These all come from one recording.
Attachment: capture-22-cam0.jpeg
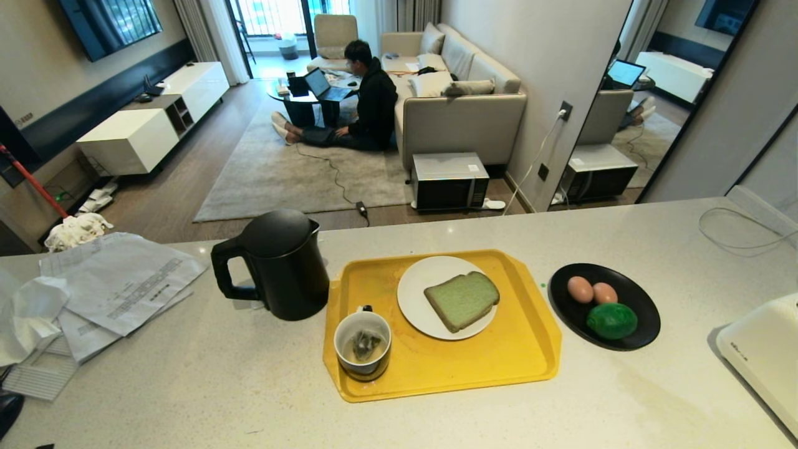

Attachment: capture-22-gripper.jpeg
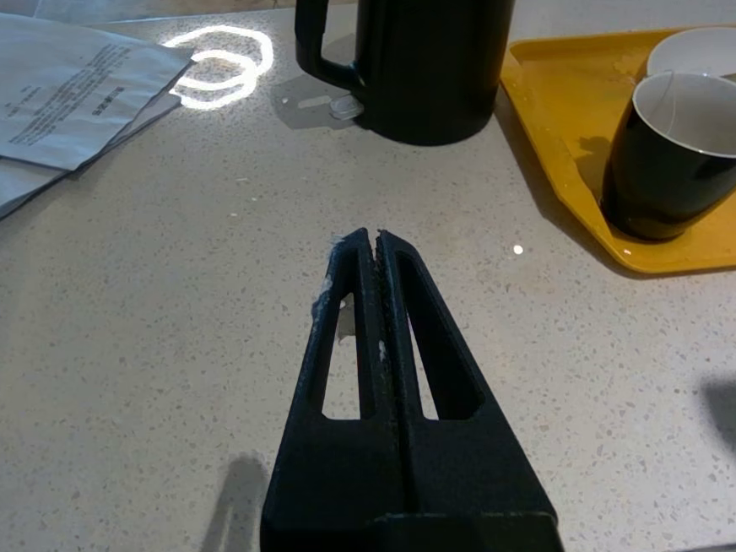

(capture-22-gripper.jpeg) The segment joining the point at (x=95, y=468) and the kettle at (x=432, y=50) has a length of 38.0cm.
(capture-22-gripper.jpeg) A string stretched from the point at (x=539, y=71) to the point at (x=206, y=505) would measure 50.6cm.
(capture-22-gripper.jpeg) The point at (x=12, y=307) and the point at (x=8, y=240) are 6.6cm apart.
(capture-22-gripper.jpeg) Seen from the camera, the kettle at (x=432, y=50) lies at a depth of 43.5cm.
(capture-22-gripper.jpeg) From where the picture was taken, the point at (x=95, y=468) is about 31.0cm away.
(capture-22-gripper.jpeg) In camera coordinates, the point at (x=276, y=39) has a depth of 59.2cm.
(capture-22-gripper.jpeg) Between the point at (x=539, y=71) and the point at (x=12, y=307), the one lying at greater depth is the point at (x=539, y=71).
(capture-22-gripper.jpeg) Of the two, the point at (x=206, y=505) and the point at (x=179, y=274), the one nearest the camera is the point at (x=206, y=505).
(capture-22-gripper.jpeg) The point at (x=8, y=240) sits 40.4cm from the camera.
